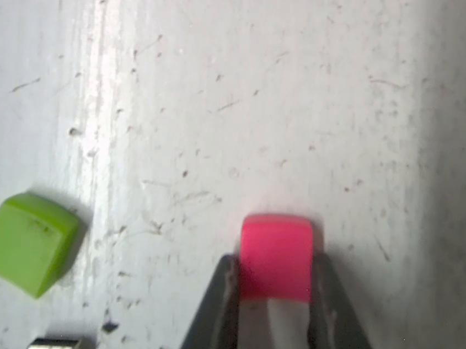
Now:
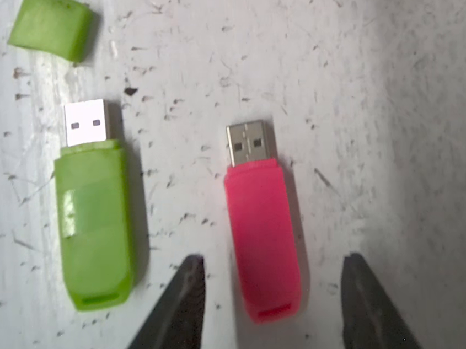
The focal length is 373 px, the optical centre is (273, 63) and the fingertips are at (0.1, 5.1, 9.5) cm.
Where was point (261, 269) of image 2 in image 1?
out of view
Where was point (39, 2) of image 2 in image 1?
[15, 219]
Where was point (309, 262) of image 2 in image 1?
out of view
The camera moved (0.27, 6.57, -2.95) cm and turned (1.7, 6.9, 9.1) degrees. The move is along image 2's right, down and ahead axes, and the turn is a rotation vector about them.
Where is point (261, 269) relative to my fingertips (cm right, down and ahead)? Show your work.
Same point in image 1: out of view, so can't triangulate
Depth by eye ~ 11.2 cm
Right of the camera ~ -0.4 cm
Down from the camera ~ 5.8 cm
From the fingertips = (right, down, depth) - fingertips = (-0.4, 5.8, 11.2) - (0.1, 5.1, 9.5) = (-0.5, 0.7, 1.7) cm
Between the fingers? maybe
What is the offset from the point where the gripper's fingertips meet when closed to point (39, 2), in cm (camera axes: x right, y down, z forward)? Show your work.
Same point in image 1: (15, 219)
Lens distortion: small
With the camera's turn undone = (15, 219) rotated by (-1.7, -6.9, -9.1) degrees = (-29, 295)
Disparity in y = 295 - 2 = 293 px
Pixels from centre = 295 - 63 = 232 px
Depth = (focal length * move down - pixels from centre * move ahead) / disparity = (373 * 6.57 - 232 * (-2.95)) / 293 = (2450.61 - (-684.4)) / 293 = 3135.01 / 293 = 10.7 cm
Right of the camera ~ -6.7 cm
Down from the camera ~ -1.6 cm
From the fingertips = (right, down, depth) - fingertips = (-6.7, -1.6, 10.7) - (0.1, 5.1, 9.5) = (-6.8, -6.7, 1.2) cm
Between the fingers? no
